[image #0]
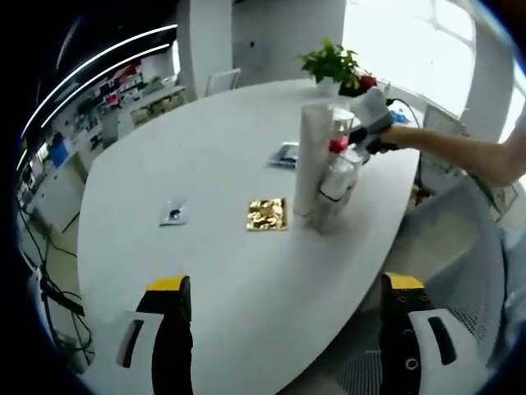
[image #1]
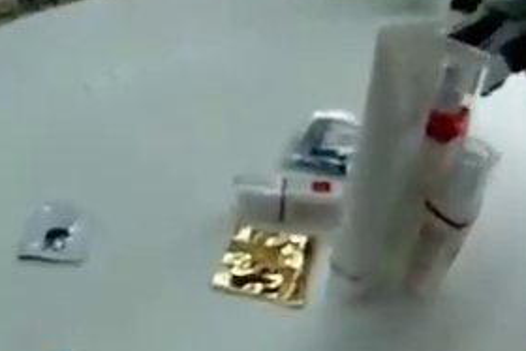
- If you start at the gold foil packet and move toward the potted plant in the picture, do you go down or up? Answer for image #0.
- up
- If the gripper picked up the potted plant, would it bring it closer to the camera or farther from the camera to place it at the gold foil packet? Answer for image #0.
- closer
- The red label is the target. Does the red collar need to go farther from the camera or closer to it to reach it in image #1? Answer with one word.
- farther
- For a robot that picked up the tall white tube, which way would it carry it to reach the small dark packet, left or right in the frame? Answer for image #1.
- left
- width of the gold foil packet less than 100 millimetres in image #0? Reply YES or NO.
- YES
